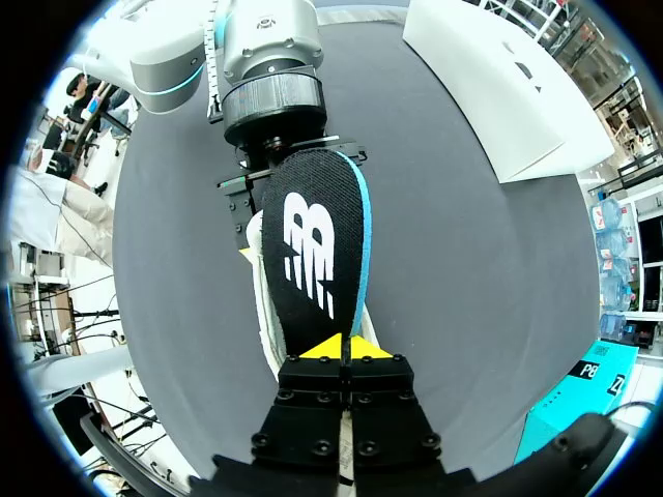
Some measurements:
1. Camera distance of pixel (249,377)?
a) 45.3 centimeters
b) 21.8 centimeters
b) 21.8 centimeters
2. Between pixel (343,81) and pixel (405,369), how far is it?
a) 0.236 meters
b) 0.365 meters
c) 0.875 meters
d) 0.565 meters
b) 0.365 meters
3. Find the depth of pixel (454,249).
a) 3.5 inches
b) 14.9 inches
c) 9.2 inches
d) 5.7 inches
c) 9.2 inches
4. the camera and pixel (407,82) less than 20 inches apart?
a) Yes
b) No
a) Yes
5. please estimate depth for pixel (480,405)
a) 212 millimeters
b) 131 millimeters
a) 212 millimeters
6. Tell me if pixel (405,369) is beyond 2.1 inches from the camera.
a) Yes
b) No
a) Yes
